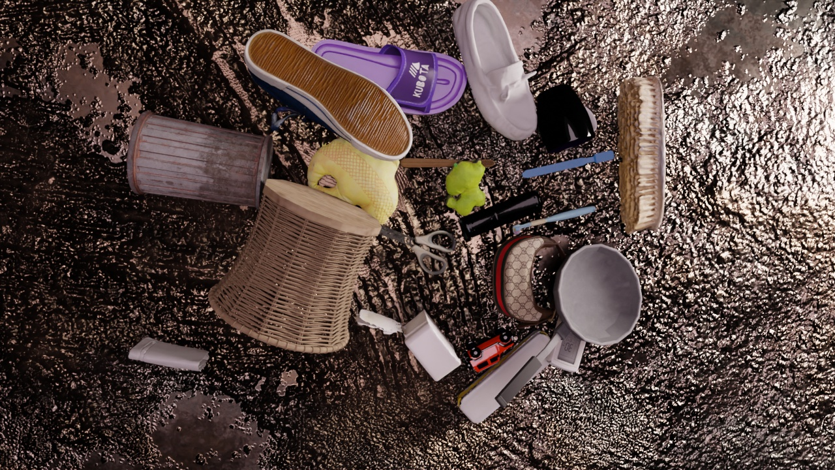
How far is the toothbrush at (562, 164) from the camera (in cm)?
106.9
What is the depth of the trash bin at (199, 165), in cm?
95.1
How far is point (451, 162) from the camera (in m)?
1.04
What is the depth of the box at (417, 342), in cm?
103.0
